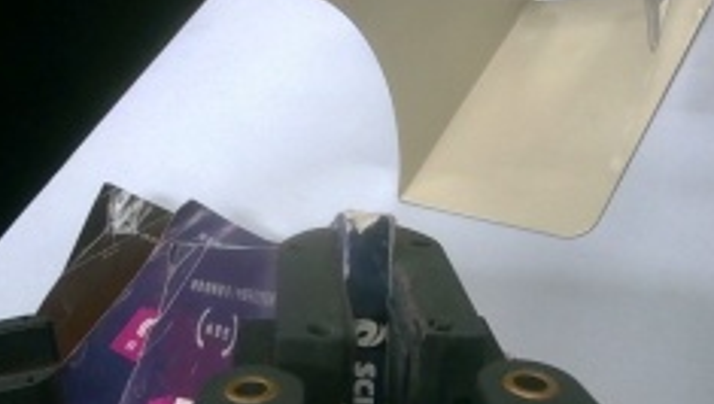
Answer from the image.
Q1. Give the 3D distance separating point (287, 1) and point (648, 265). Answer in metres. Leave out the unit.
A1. 0.330

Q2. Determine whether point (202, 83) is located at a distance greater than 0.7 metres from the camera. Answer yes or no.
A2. no

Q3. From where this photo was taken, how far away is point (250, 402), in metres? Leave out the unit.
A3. 0.067

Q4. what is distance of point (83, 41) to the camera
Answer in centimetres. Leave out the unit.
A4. 123.7

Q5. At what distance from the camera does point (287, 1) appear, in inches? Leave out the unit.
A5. 18.7

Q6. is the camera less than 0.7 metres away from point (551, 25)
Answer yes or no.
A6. yes

